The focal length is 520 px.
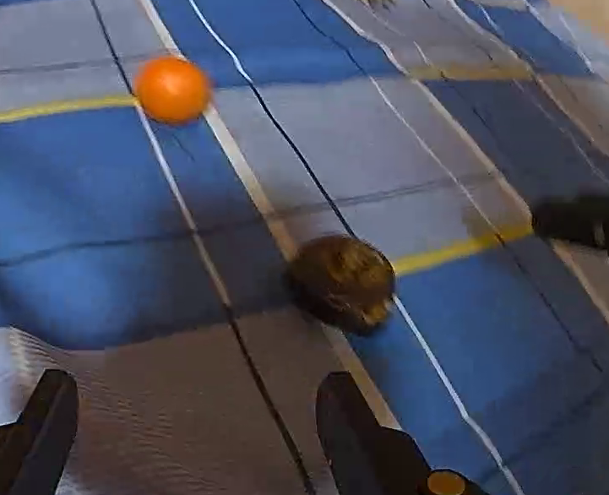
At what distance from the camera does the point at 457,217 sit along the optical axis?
0.296 metres

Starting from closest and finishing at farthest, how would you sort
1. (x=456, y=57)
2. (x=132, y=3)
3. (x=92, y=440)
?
1. (x=92, y=440)
2. (x=132, y=3)
3. (x=456, y=57)

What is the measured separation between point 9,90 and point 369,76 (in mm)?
249

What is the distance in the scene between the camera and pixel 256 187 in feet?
0.880

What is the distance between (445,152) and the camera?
0.335m

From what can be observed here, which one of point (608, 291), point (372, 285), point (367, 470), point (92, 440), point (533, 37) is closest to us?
point (367, 470)

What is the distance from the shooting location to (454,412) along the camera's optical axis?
20.9 centimetres

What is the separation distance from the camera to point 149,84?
0.261 m

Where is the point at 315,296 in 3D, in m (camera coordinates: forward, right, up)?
(0.214, 0.005, -0.020)

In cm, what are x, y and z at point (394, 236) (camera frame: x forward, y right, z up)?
(27.1, 4.8, 0.5)

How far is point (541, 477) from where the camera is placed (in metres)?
0.192

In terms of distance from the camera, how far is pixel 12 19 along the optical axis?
31.6 cm

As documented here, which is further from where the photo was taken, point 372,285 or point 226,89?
point 226,89

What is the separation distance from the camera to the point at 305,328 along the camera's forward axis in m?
0.221

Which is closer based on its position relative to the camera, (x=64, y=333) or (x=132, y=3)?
(x=64, y=333)

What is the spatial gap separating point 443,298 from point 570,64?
1.426ft

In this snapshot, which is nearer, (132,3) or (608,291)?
(608,291)

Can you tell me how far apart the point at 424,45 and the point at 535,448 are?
1.148 ft

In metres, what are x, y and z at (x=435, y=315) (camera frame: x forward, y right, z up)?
(0.244, 0.064, -0.032)

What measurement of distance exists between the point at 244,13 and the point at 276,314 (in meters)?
0.274

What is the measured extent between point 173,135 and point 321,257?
0.390ft

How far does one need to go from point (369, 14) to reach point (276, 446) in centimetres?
39.5

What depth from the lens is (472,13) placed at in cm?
52.2
